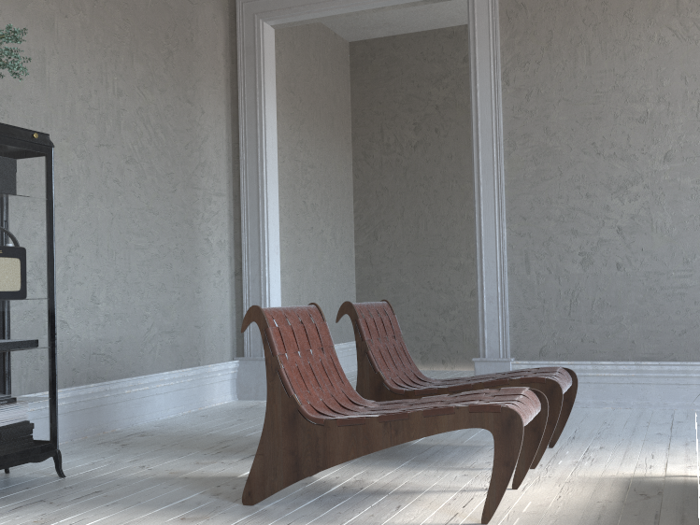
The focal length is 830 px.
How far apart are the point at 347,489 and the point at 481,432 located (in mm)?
1365

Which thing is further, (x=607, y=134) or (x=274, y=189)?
(x=274, y=189)

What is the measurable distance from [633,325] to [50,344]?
3.38m

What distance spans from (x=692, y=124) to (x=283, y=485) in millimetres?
3474

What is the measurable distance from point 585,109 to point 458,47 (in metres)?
3.00

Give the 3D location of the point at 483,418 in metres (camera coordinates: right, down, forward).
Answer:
(0.43, 0.50, 2.63)

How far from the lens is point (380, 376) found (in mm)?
3680

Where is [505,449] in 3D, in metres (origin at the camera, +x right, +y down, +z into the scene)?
(0.49, 0.59, 2.60)

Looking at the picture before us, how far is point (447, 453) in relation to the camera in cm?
381

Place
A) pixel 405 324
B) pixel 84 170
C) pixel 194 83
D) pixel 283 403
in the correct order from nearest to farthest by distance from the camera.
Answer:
pixel 283 403 < pixel 84 170 < pixel 194 83 < pixel 405 324

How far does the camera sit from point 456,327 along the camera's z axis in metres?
7.89

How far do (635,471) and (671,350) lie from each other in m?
1.85

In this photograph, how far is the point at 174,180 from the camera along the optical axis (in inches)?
215

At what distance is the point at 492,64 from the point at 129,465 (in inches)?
133

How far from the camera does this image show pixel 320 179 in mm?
7609

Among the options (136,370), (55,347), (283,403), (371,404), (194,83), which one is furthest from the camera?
(194,83)

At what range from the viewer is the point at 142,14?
17.1ft

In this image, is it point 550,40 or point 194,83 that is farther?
point 194,83

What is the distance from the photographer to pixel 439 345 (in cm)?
794

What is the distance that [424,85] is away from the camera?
8.07 m

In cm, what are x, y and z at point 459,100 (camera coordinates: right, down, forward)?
(105, -155, 794)

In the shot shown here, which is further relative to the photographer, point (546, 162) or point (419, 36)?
point (419, 36)

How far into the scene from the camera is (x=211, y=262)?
584cm
